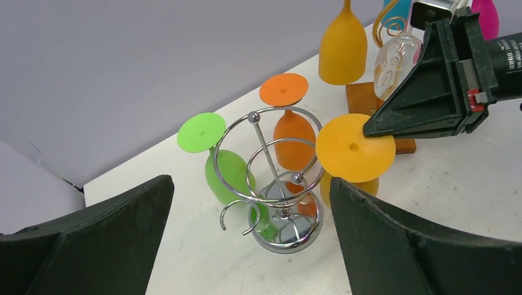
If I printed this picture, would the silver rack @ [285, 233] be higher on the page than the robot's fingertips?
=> no
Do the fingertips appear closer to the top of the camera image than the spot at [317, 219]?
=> yes
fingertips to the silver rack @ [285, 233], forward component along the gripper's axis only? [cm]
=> 11.8 cm
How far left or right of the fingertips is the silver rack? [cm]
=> 5.2 cm right
